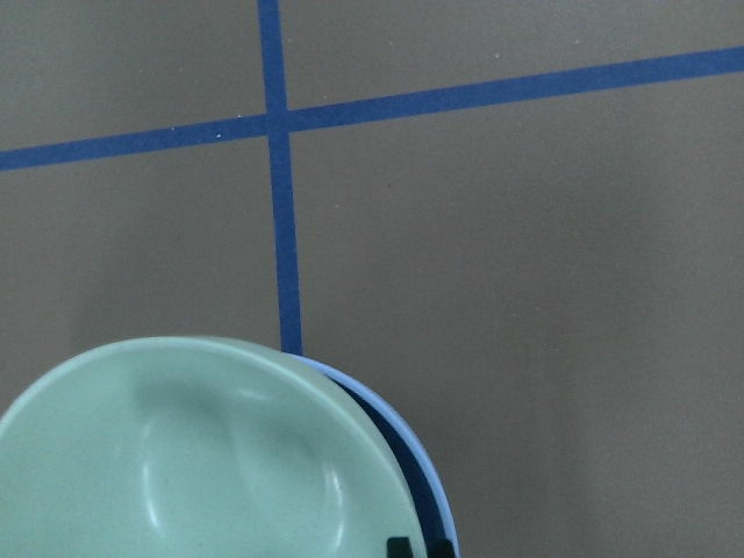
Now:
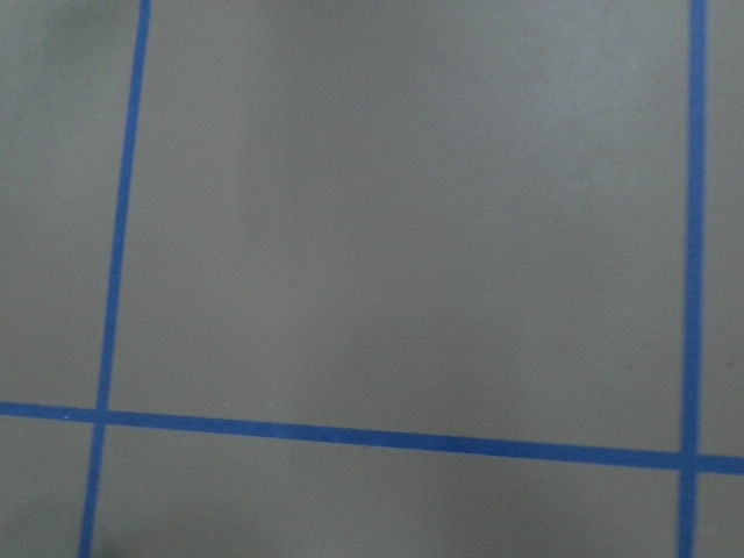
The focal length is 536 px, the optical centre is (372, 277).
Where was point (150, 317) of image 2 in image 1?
out of view
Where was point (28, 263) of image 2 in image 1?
out of view
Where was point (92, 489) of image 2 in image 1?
[279, 239]
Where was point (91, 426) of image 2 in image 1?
[260, 143]
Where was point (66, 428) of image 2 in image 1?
[219, 155]
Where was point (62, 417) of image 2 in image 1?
[208, 141]
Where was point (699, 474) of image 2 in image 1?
out of view
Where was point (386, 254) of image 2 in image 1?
out of view
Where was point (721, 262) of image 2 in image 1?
out of view
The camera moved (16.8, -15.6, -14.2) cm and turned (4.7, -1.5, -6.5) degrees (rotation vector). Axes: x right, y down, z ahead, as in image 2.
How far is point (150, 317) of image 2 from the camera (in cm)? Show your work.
Same point in image 1: out of view, so can't triangulate
Estimated depth ≈ 39.5 cm
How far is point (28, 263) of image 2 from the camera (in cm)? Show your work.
Same point in image 1: out of view, so can't triangulate
Estimated depth ≈ 42.2 cm
